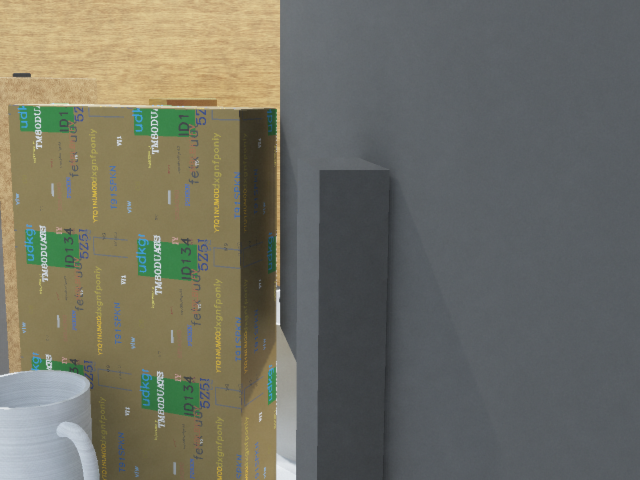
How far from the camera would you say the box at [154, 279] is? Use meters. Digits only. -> 0.63
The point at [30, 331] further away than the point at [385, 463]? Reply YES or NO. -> YES
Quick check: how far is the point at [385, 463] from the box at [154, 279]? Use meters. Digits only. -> 0.34
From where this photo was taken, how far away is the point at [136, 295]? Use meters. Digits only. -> 0.64
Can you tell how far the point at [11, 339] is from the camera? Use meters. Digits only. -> 3.28
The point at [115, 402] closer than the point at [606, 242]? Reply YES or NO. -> NO
